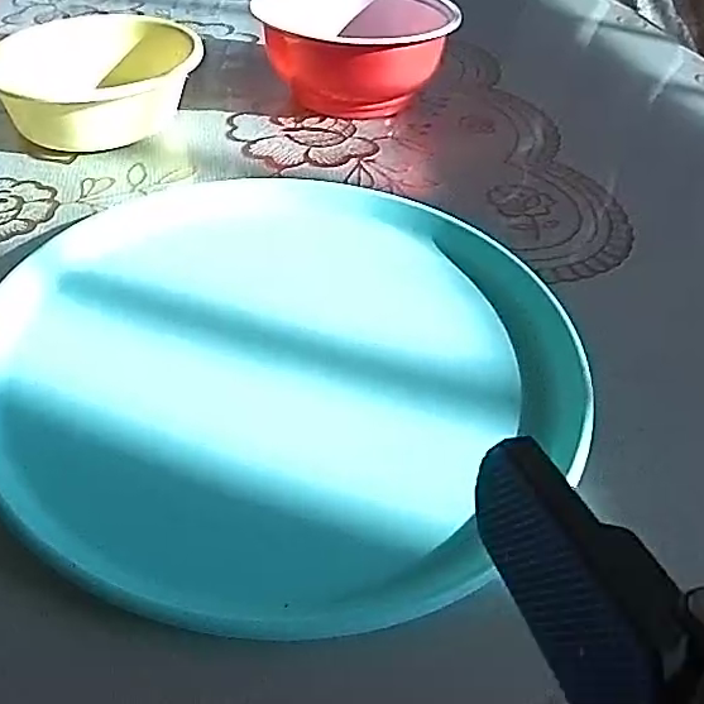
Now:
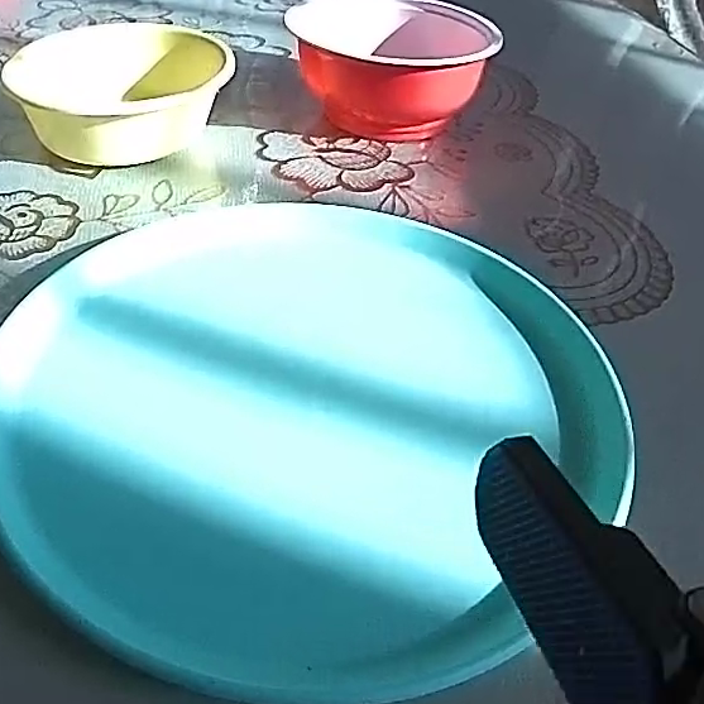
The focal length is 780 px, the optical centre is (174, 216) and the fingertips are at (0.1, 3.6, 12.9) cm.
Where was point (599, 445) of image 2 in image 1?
[560, 396]
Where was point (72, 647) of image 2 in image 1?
[63, 593]
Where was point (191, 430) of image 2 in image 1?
[171, 392]
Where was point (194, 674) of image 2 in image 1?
[181, 612]
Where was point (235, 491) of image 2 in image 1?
[215, 446]
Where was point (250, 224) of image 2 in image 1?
[222, 200]
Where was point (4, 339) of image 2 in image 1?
out of view
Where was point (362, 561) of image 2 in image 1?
[338, 506]
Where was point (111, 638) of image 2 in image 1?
[102, 584]
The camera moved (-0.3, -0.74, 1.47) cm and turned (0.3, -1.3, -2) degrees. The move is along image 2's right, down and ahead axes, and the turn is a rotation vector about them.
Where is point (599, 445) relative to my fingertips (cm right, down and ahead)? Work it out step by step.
Same point in image 1: (560, 396)
Lens distortion: too large to triangulate
Depth ≈ 20.3 cm
Right of the camera ≈ 12.9 cm
Down from the camera ≈ 6.9 cm
From the fingertips = (right, down, depth) − fingertips = (12.9, 6.9, 20.3) − (0.1, 3.6, 12.9) = (12.8, 3.3, 7.4) cm
If I closed now, would that point be between the fingertips? no
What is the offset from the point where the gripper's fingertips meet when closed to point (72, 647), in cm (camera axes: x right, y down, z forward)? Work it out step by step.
Same point in image 1: (63, 593)
Lens distortion: too large to triangulate
Depth ≈ 16.9 cm
Right of the camera ≈ -2.5 cm
Down from the camera ≈ 10.6 cm
From the fingertips = (right, down, depth) − fingertips = (-2.5, 10.6, 16.9) − (0.1, 3.6, 12.9) = (-2.6, 7.0, 4.0) cm
If I closed now, would that point be between the fingertips? no
